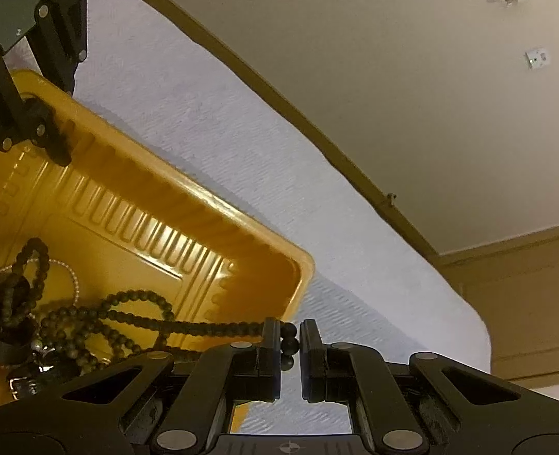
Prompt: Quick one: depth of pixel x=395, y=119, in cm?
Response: Estimated at 154.6 cm.

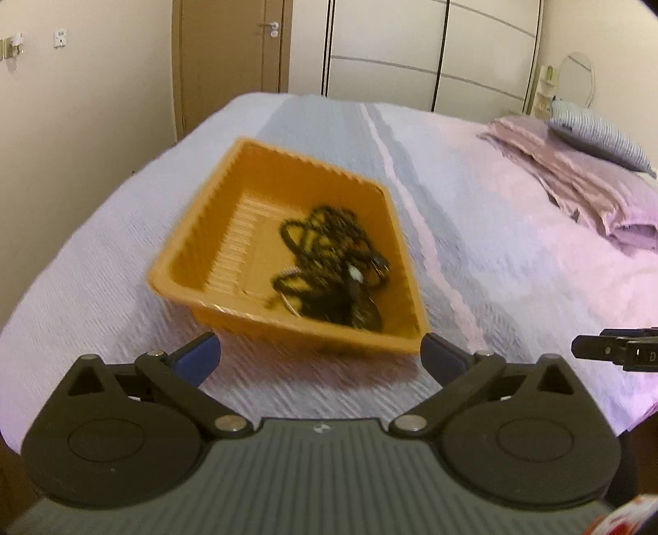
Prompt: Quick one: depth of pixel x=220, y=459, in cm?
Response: Estimated at 4.7 cm.

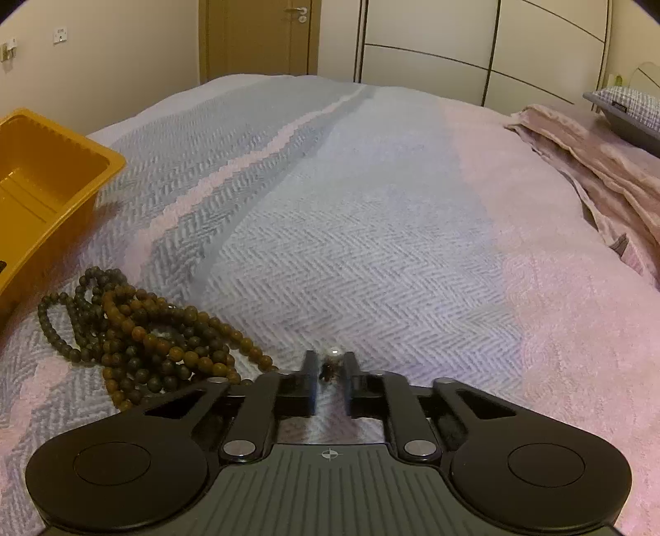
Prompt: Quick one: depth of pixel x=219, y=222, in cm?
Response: Estimated at 22.6 cm.

